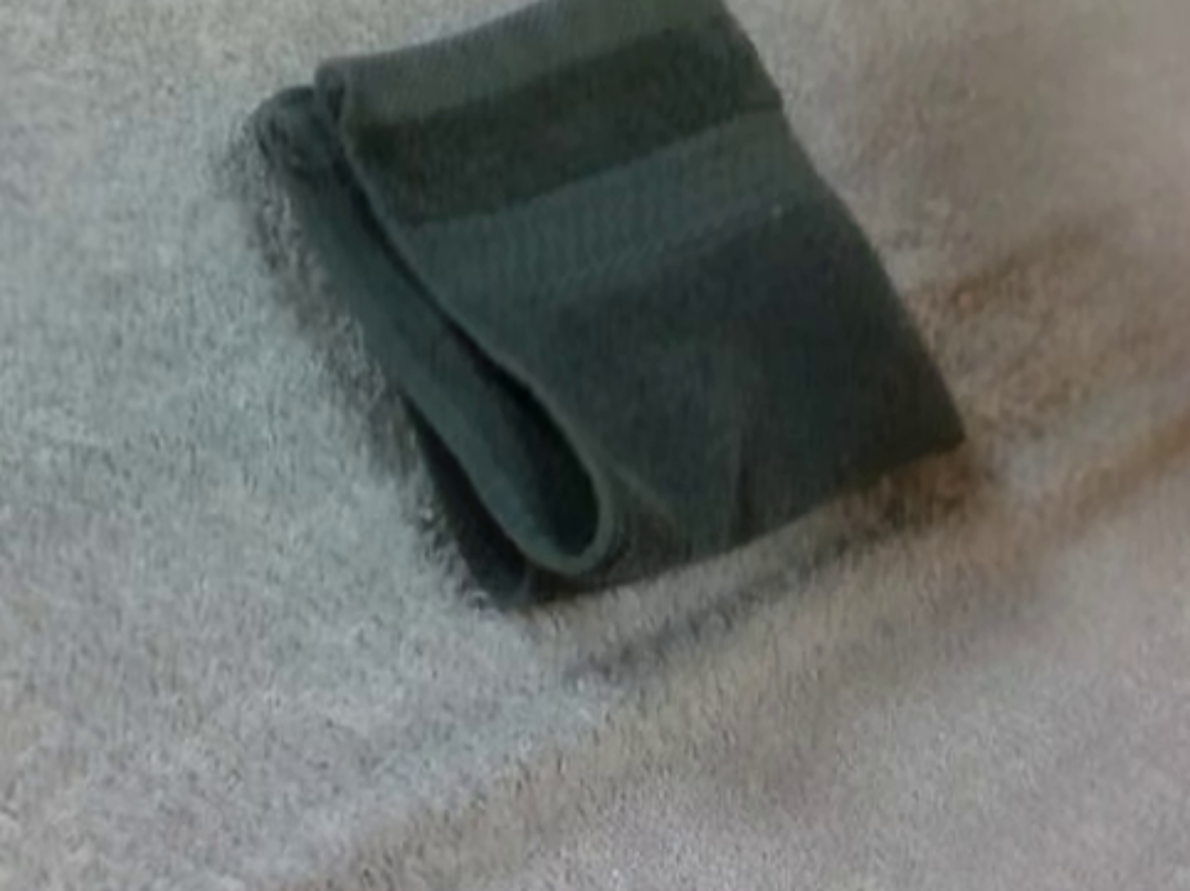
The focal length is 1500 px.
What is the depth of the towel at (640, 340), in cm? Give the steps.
True span ≈ 13.9 cm
Opposite edges: (485, 26), (739, 541)
Span in pixels = sqrt((739 - 485)^2 + (541 - 26)^2) = 574 px
Depth = focal length * true span / span in pixels = 1500 * 13.9 / 574 = 36.3 cm
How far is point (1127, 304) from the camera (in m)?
0.447
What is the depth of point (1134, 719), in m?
0.389
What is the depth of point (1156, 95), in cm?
49.3
